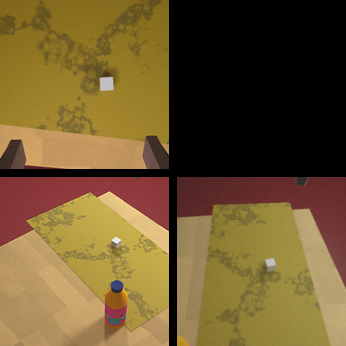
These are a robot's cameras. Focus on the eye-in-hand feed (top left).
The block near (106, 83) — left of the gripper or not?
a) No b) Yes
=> a) No
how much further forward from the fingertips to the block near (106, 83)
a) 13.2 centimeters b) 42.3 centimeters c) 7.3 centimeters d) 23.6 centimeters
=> d) 23.6 centimeters
